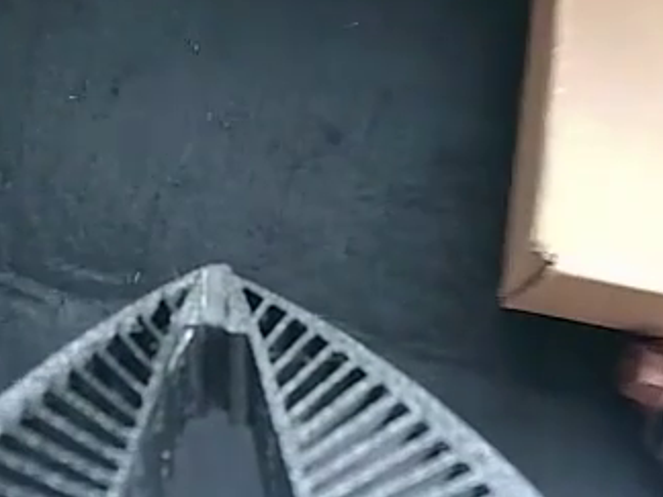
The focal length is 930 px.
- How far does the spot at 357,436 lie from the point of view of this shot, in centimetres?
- 10 centimetres
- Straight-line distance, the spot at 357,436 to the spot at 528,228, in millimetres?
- 123 millimetres
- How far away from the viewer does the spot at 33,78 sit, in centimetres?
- 23 centimetres
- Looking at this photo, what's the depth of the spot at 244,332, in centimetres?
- 11 centimetres
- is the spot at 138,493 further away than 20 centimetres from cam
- no
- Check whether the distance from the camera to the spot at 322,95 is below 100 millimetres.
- no
